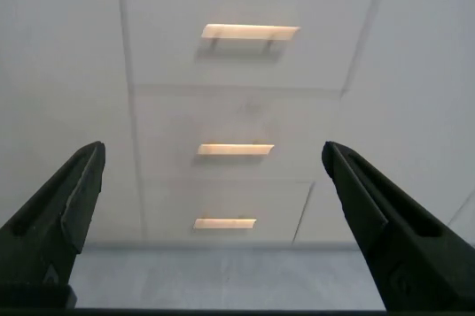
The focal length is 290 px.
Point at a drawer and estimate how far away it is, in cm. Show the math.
Position in the image: (182, 201)
Endpoints: (145, 211), (300, 212)
Size in the image = √((300 − 145)² + (212 − 211)²) = 155 px
True size ≈ 40.1 cm
Depth = focal length × true size / size in the image = 290 × 40.1 / 155 = 75.0 cm
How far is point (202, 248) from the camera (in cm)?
83.0
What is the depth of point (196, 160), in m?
0.64
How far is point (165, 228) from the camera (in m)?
0.79
